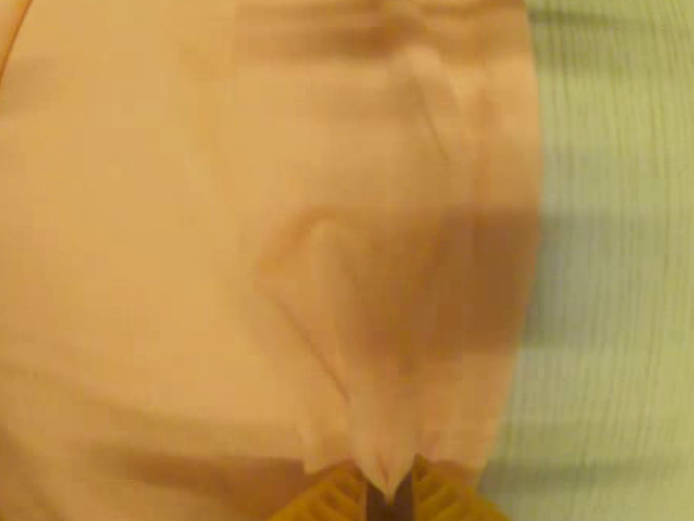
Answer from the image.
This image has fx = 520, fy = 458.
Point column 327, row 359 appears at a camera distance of 13 centimeters.
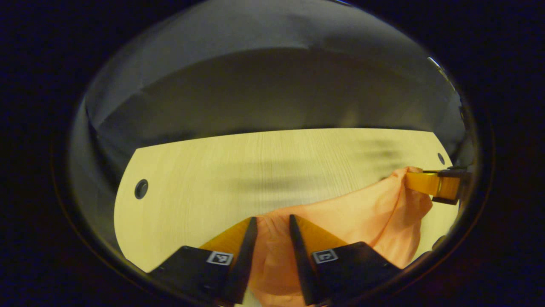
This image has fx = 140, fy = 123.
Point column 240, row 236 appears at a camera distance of 10 centimeters.
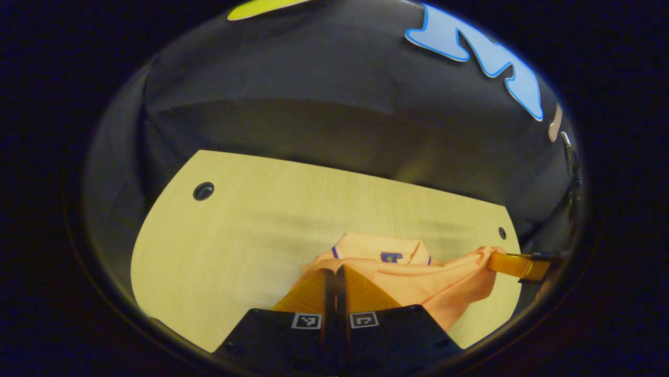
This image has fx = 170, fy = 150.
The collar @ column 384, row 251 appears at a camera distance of 28 centimeters.
